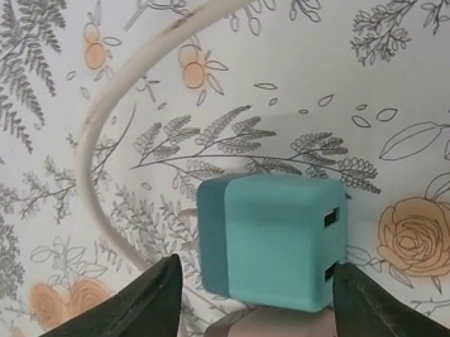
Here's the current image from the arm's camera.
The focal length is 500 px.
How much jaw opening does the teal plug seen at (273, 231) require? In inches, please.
1.9 in
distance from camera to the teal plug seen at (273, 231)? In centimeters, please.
15.4 cm
